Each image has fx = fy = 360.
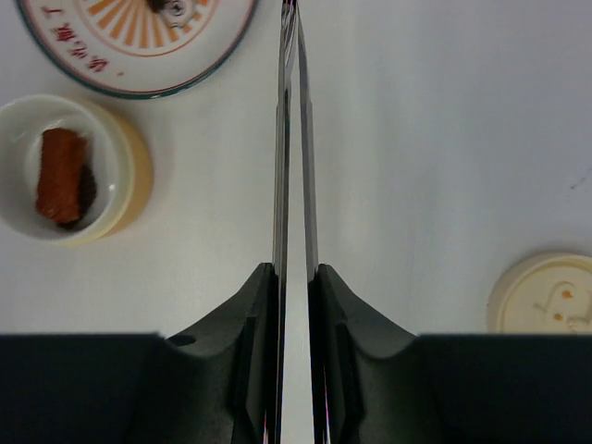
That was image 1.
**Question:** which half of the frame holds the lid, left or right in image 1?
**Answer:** right

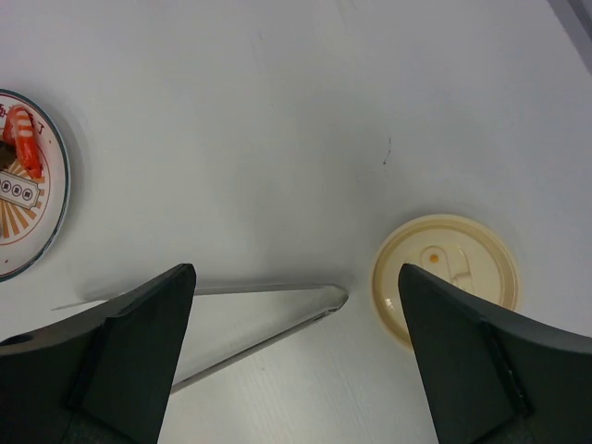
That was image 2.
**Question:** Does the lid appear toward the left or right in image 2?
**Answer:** right

